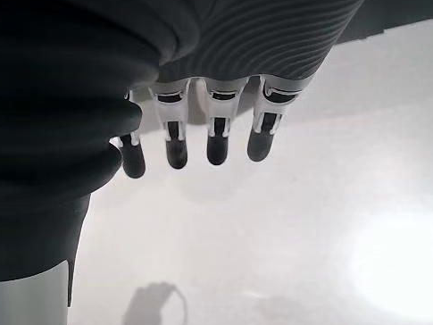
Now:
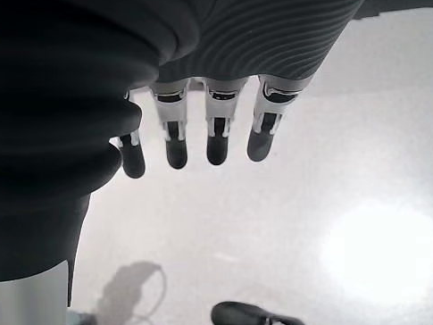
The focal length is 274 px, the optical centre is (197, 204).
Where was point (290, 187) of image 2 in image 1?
[314, 213]
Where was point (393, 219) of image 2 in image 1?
[429, 238]
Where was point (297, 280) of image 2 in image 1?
[334, 312]
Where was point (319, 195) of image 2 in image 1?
[345, 218]
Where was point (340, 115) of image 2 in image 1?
[357, 135]
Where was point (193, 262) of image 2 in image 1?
[219, 299]
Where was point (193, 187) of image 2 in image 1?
[211, 219]
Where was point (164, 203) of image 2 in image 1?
[184, 238]
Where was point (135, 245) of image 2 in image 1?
[157, 285]
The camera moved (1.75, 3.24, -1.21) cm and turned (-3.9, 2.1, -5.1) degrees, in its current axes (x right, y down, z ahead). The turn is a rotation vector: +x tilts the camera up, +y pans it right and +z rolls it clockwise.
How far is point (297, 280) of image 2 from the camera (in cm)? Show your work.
In image 1: (334, 312)
Lens distortion: small
Without the rotation = (334, 312) rotated by (3.9, -2.1, 5.1) degrees = (310, 300)
Shift in y = 300 - 280 = 20 px
Pixels from centre = 300 - 204 = 96 px
Depth = (focal length · move down - pixels from centre · move ahead) / shift = (274 · 3.24 - 96 · (-1.21)) / 20 = (887.76 - (-116.16)) / 20 = 1003.92 / 20 = 50.2 cm
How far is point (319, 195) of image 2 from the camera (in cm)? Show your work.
In image 1: (345, 218)
Lens distortion: small
Without the rotation = (345, 218) rotated by (3.9, -2.1, 5.1) degrees = (331, 212)
Shift in y = 212 - 195 = 17 px
Pixels from centre = 212 - 204 = 8 px
Depth = (focal length · move down - pixels from centre · move ahead) / shift = (274 · 3.24 - 8 · (-1.21)) / 17 = (887.76 - (-9.68)) / 17 = 897.44 / 17 = 52.8 cm
